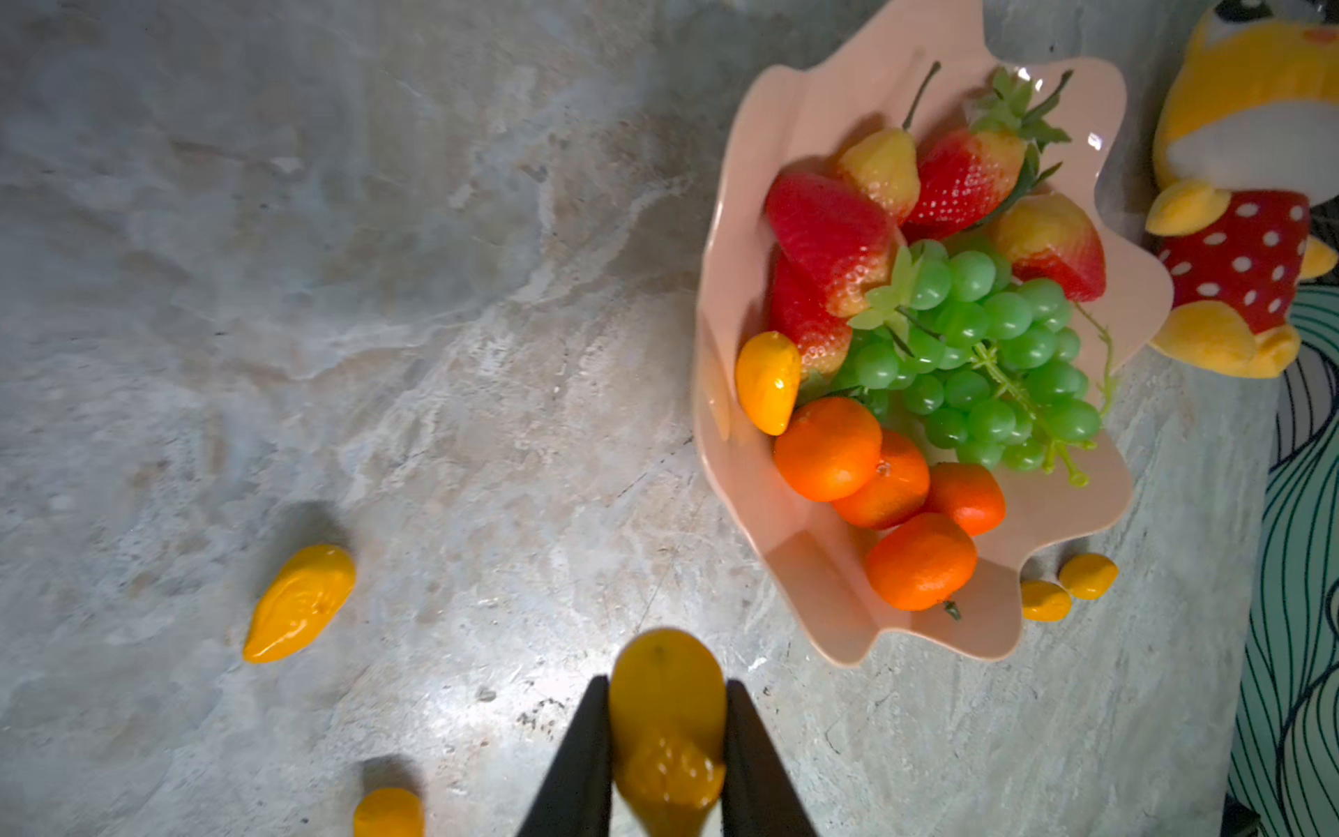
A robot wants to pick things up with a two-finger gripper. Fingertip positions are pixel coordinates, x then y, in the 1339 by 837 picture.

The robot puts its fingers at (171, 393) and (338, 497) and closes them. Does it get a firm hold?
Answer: No

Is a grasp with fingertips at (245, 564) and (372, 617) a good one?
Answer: Yes

